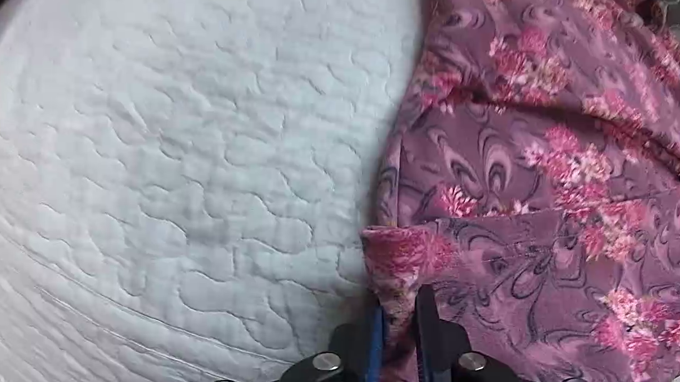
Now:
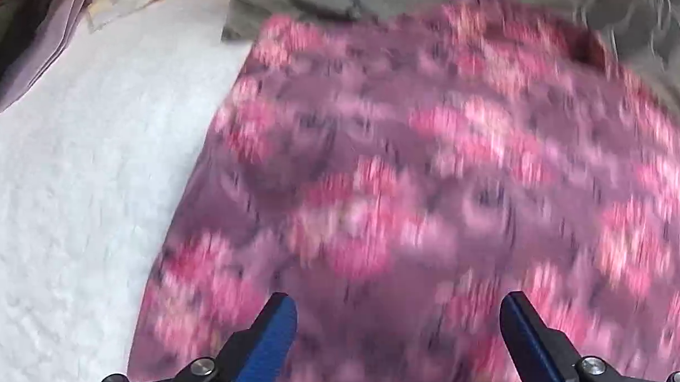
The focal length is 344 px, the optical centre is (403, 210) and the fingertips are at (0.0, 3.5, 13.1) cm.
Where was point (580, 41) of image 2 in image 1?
[644, 4]
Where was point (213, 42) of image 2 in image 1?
out of view
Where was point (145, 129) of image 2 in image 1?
out of view
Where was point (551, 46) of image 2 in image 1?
[627, 0]
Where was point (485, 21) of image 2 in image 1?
out of view
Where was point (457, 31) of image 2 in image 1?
out of view
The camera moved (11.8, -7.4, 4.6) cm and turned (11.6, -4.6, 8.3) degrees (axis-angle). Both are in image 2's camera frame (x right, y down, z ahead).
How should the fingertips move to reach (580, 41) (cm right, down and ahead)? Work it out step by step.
Same point in image 1: (644, 4)
Lens distortion: too large to triangulate
Depth ≈ 23.5 cm
Right of the camera ≈ 14.8 cm
Down from the camera ≈ -14.2 cm
Offset = (right, down, depth) − fingertips = (14.8, -14.2, 23.5) − (0.0, 3.5, 13.1) = (14.8, -17.7, 10.4) cm
Would the fingertips close on that exact spot? no
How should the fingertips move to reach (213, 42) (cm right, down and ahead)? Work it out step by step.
Same point in image 1: out of view, so can't triangulate
Depth ≈ 22.8 cm
Right of the camera ≈ -15.8 cm
Down from the camera ≈ -14.0 cm
Offset = (right, down, depth) − fingertips = (-15.8, -14.0, 22.8) − (0.0, 3.5, 13.1) = (-15.8, -17.5, 9.7) cm
Would the fingertips close on that exact spot? no
